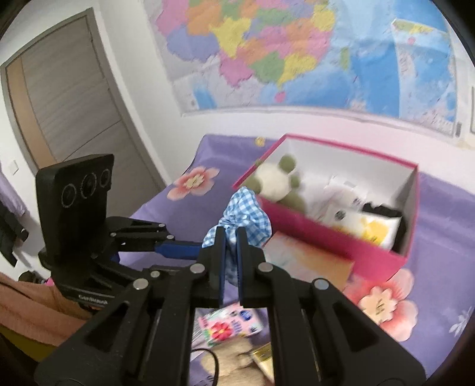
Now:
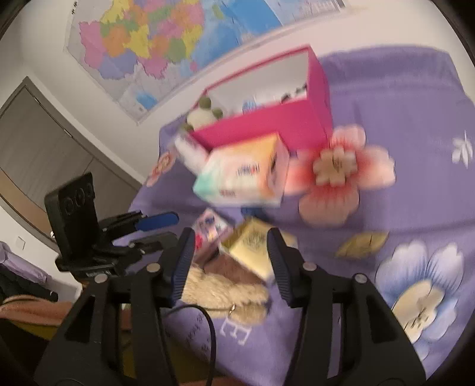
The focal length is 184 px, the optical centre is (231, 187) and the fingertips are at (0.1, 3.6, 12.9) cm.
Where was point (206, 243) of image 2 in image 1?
[235, 338]
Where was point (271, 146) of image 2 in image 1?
[345, 276]
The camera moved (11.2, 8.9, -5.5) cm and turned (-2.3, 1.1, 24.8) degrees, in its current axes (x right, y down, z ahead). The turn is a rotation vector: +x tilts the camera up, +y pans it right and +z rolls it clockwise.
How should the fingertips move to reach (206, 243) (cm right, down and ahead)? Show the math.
Same point in image 1: (235, 338)
Lens distortion: too large to triangulate
Depth by eye ≈ 23.6 cm
Right of the camera ≈ -3.3 cm
Down from the camera ≈ 7.6 cm
From the fingertips = (right, down, depth) - fingertips = (-3.3, 7.6, 23.6) - (0.1, 3.6, 12.9) = (-3.4, 4.0, 10.7) cm
Would the fingertips close on that exact spot? no
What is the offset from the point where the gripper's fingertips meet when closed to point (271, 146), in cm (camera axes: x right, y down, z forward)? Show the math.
Same point in image 1: (345, 276)
Lens distortion: too large to triangulate
Depth by eye ≈ 22.8 cm
Right of the camera ≈ 5.2 cm
Down from the camera ≈ -5.2 cm
From the fingertips = (right, down, depth) - fingertips = (5.2, -5.2, 22.8) - (0.1, 3.6, 12.9) = (5.1, -8.8, 9.9) cm
Would the fingertips close on that exact spot? no
